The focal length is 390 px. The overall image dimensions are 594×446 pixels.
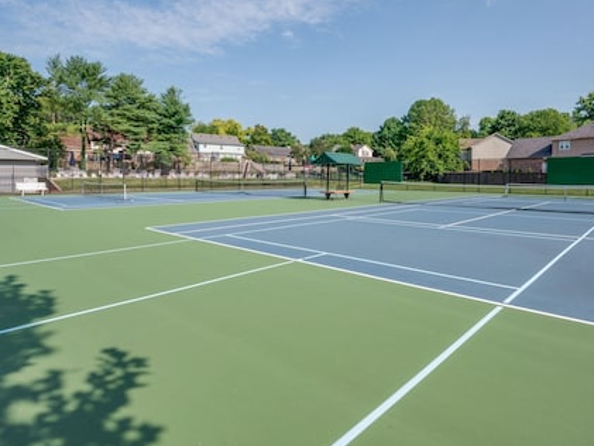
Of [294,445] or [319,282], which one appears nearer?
[294,445]

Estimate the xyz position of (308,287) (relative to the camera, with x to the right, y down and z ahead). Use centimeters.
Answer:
(21, 100, 629)

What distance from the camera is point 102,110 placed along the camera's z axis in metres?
50.4

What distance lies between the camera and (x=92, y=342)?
4.51 meters

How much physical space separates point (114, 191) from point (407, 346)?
34.4m

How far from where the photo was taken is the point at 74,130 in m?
50.2

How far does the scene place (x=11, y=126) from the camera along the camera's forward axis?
4748 centimetres

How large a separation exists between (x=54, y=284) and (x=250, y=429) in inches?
208

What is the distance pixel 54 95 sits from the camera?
51898mm

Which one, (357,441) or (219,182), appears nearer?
(357,441)

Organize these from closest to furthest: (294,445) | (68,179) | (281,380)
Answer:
(294,445)
(281,380)
(68,179)

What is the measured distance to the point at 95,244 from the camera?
10218 mm

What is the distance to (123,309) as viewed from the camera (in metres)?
5.50

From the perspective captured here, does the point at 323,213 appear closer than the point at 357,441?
No

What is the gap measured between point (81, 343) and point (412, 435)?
3.53m

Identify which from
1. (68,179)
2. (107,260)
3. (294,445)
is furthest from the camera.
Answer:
(68,179)

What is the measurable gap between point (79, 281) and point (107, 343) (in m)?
2.95

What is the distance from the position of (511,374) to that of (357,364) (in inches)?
54.6

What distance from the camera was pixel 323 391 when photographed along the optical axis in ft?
10.9

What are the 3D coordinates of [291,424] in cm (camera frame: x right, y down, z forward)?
(-2, 143, 292)

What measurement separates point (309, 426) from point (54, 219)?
51.5ft

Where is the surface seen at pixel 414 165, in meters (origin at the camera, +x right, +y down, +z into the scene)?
(16.56, -8.05, 53.28)

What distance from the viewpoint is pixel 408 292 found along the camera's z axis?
582cm
